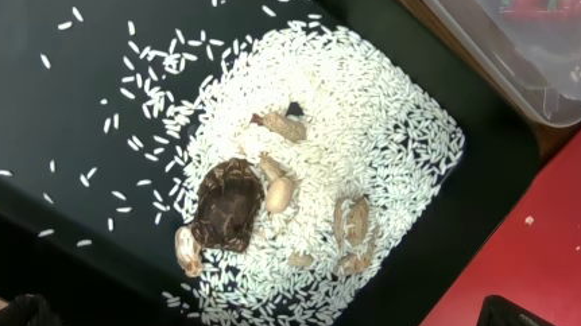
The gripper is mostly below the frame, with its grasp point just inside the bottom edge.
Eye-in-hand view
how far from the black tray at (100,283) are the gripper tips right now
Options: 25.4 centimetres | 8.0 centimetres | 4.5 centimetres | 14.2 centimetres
14.2 centimetres

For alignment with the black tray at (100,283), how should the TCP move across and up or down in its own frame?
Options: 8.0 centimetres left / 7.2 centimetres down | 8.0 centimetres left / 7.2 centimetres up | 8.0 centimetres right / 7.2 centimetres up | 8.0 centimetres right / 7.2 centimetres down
8.0 centimetres left / 7.2 centimetres down

